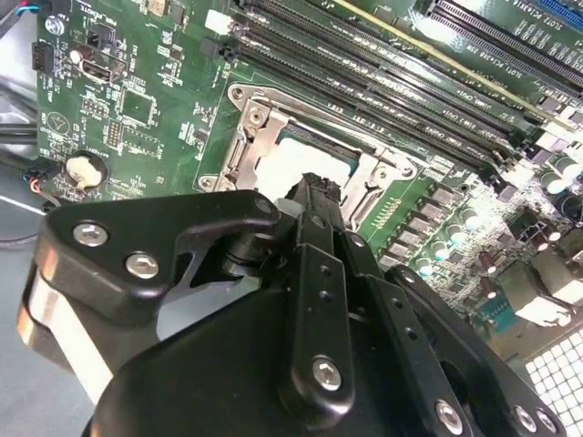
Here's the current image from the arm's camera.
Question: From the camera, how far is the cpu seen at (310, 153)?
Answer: 180 mm

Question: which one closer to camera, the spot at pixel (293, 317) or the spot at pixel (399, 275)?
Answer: the spot at pixel (293, 317)

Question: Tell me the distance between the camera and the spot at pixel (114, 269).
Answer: 66 mm

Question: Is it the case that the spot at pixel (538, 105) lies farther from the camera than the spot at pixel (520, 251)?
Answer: no

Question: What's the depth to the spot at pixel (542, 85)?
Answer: 152 mm

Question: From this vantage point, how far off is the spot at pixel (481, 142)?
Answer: 170 mm

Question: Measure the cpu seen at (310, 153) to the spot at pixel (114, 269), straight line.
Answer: 128 mm

